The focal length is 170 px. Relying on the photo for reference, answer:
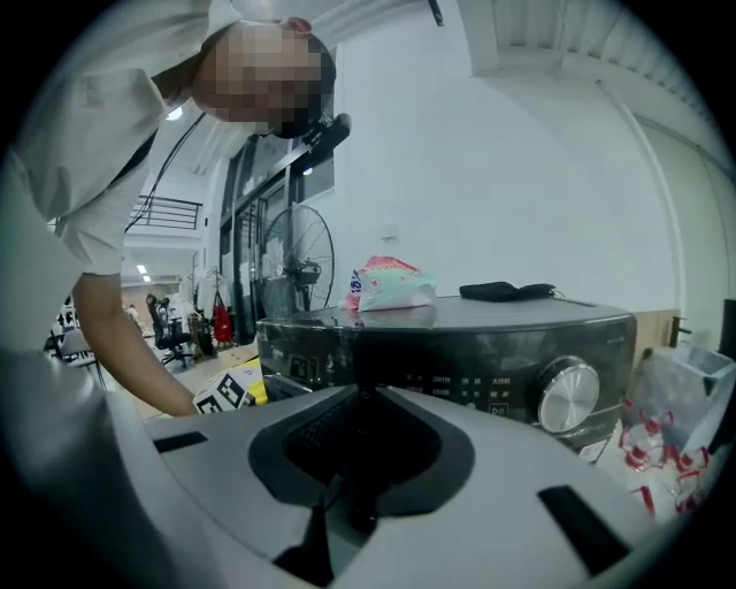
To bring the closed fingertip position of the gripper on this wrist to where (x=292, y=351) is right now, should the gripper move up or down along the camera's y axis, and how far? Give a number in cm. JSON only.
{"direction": "down", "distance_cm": 3.4}

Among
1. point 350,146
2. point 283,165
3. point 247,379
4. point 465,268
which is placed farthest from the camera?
point 283,165

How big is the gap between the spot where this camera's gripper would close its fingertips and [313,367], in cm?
14.7

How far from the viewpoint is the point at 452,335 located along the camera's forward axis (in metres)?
0.137

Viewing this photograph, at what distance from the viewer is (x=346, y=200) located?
1.119 metres

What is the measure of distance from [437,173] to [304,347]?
1082 mm

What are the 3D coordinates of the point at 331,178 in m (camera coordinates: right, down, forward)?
(-0.395, -1.294, 1.687)

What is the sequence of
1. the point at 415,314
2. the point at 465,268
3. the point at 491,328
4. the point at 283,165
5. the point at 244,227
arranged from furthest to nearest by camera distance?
the point at 244,227
the point at 283,165
the point at 465,268
the point at 415,314
the point at 491,328

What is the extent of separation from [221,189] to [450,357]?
532.8cm

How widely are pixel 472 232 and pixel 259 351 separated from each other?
38.92 inches

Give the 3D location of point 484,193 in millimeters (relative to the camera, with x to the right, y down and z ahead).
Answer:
(602, -528, 720)

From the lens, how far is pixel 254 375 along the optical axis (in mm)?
658

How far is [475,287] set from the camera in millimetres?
487

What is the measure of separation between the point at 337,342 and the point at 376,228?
96.3 centimetres

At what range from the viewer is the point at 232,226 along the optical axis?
2584 mm

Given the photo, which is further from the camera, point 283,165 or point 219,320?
point 219,320

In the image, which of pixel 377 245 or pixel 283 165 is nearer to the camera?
pixel 377 245

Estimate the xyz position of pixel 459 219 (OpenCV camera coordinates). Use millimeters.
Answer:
(476, -401, 800)

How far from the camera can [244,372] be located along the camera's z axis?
0.677m

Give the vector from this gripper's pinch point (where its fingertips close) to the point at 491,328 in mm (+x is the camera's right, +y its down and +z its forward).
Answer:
(109, -27, 17)

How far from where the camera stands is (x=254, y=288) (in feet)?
7.659

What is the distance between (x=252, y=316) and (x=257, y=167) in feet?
9.315

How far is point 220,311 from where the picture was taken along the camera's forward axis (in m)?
2.303

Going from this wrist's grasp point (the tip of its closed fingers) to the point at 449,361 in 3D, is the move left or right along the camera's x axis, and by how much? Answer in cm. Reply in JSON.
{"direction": "right", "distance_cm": 7.7}

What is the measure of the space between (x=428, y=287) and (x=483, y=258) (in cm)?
64.6

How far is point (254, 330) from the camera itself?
2.464 m

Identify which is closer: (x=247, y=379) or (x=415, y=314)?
(x=415, y=314)
